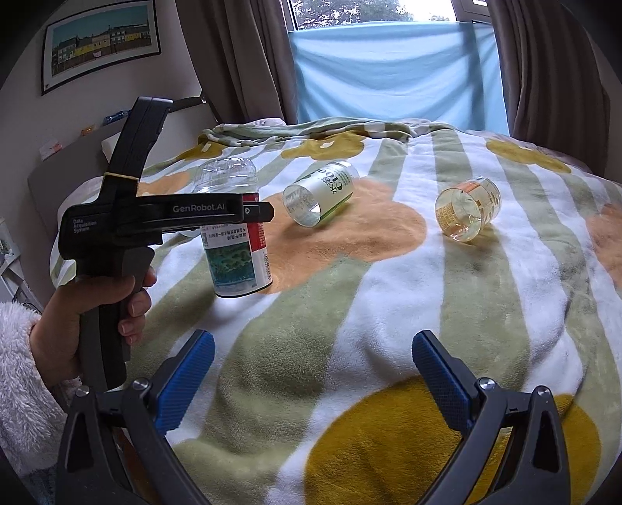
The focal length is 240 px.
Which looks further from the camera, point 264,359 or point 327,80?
point 327,80

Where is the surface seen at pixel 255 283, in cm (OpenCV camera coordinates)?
(-5.1, 1.7, 21.2)

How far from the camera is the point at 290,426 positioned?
0.127m

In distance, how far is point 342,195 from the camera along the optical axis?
0.314 m

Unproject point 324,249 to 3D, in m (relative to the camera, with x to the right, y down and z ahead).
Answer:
(0.014, -0.017, 0.257)

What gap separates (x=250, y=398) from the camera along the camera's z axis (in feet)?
0.461

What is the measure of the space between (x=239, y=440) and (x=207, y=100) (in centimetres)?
150.6

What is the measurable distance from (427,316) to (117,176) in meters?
0.222

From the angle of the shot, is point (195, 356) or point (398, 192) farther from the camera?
point (398, 192)

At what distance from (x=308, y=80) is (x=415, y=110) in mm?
573

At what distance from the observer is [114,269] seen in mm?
117

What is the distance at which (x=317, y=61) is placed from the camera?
2.918 ft

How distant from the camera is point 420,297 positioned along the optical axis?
169mm

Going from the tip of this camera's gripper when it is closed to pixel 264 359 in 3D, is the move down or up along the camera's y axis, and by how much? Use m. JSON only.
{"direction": "down", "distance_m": 0.029}

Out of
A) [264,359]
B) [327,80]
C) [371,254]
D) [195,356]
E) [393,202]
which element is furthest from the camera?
[327,80]

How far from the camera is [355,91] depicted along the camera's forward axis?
3.075 ft

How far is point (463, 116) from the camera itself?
790 mm

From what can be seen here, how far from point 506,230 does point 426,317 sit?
19.1cm

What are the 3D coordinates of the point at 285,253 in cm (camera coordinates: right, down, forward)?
(-3.0, -1.3, 26.8)

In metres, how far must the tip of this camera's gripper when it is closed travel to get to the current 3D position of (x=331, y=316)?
0.045

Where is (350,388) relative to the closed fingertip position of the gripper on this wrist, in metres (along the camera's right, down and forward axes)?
(0.024, 0.043, 0.008)

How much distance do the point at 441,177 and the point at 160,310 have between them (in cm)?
46.8

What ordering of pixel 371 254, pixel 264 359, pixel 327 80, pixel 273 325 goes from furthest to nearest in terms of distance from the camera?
pixel 327 80
pixel 371 254
pixel 273 325
pixel 264 359

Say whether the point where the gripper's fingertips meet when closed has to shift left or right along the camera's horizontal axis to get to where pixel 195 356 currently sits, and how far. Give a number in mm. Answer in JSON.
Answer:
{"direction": "left", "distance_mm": 53}

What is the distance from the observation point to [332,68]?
894 millimetres

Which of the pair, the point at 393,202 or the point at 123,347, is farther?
the point at 393,202

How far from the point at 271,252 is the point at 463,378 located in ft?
0.784
